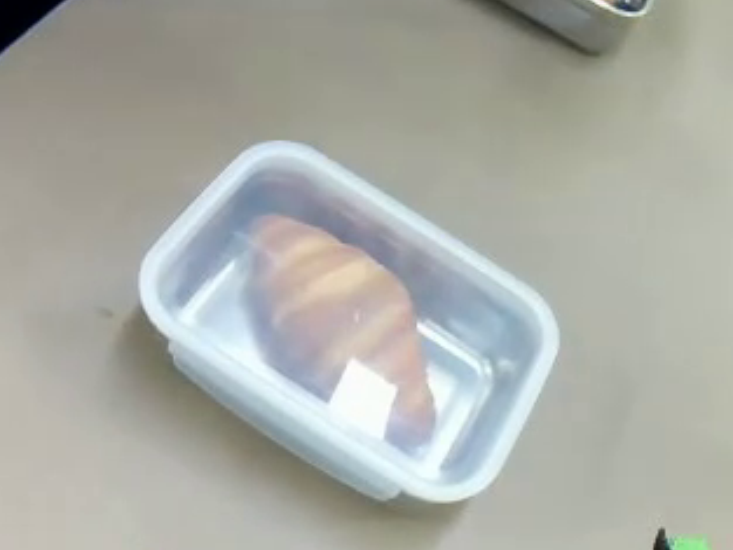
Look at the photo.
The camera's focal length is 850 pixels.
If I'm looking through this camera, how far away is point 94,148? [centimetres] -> 48.2 cm
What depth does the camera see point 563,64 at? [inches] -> 25.0 in
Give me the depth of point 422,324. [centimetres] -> 47.5 cm
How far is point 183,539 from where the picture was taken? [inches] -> 15.0 in
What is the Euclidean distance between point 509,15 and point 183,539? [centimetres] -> 46.8 cm
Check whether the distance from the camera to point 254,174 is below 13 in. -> no
